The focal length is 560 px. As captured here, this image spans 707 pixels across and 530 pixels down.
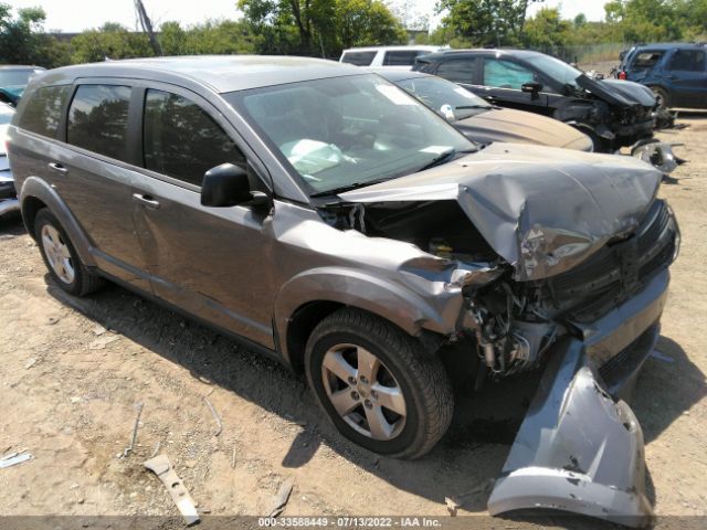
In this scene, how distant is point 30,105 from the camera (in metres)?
4.41

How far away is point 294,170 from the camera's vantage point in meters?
2.80

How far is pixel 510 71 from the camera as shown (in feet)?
27.9

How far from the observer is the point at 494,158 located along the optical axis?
320 cm

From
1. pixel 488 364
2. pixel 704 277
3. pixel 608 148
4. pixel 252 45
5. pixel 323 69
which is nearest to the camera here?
pixel 488 364

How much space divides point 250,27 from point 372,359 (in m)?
34.4

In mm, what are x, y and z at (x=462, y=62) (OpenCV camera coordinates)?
(1745, -3250, 8938)

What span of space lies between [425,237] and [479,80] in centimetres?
667

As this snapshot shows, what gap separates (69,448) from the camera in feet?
9.82

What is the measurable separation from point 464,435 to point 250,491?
111cm

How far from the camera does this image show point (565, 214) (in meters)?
2.49

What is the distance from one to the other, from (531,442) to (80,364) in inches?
118

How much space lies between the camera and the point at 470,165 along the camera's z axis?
2.97 m

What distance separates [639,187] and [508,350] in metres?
1.28

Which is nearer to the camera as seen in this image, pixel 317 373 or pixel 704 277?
pixel 317 373

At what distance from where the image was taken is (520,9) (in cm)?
3716

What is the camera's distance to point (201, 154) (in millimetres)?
3100

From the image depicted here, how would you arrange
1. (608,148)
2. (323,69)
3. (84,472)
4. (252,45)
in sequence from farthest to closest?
(252,45) > (608,148) > (323,69) > (84,472)

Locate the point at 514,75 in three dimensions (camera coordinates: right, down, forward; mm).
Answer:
(2438, -2873, 8453)

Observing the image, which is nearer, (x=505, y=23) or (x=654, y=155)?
(x=654, y=155)

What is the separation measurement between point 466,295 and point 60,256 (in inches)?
145

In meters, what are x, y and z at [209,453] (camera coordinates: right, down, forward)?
(-0.75, 0.98, 2.91)

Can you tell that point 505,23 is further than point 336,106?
Yes
